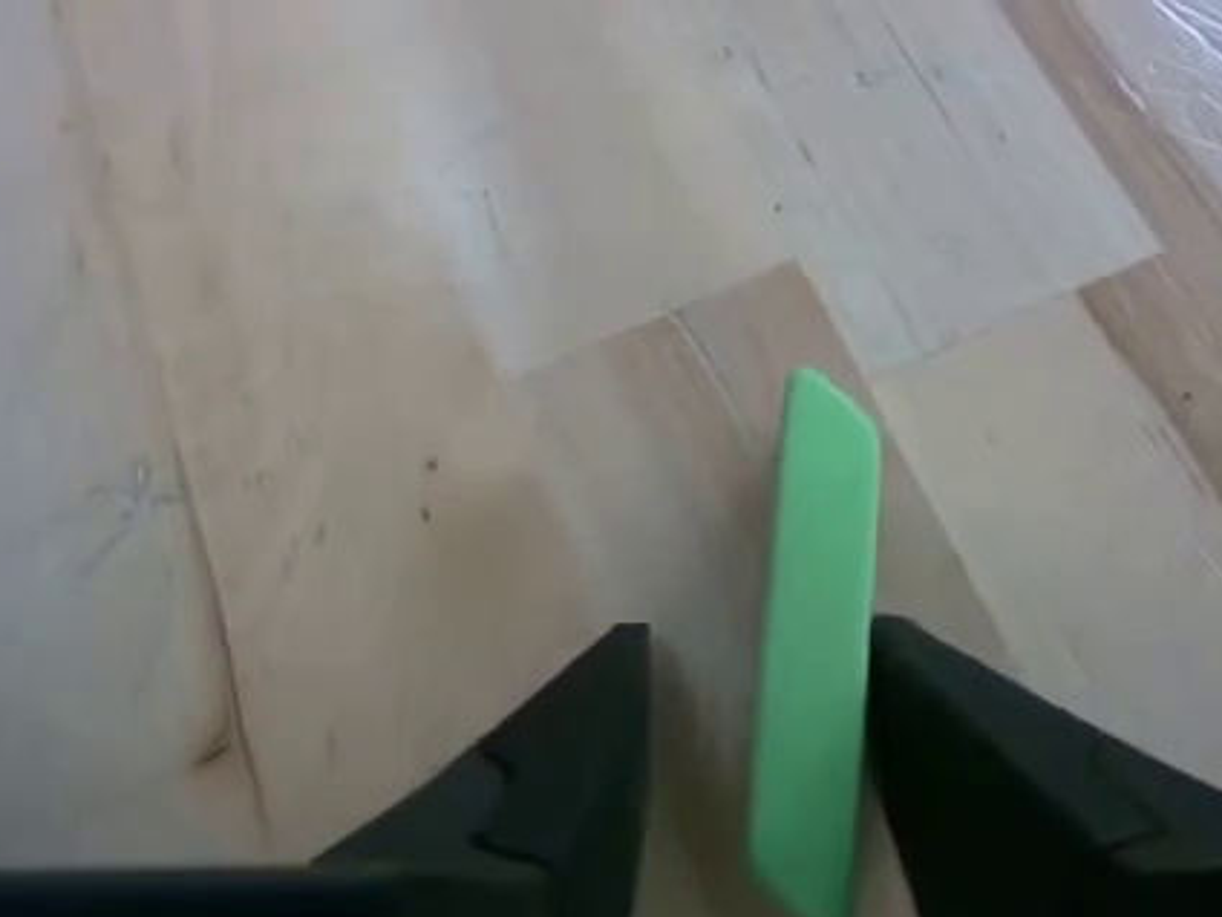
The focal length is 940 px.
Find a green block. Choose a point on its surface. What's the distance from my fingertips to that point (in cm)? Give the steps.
Where the fingertips would meet: at (780, 671), depth ≈ 10.9 cm
Green block: at (814, 687), depth ≈ 10.0 cm
Ahead = object depth − fingertip depth = 10.0 − 10.9 = -0.9 cm
Right of the fingertips ≈ 0.3 cm
Down from the fingertips ≈ 0.0 cm
Total distance = √(ahead² + right² + down²) = √((-0.9)² + 0.3² + 0.0²) = 0.9 cm
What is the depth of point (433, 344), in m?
0.130
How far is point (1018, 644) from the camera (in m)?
0.112
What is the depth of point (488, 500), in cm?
12.3
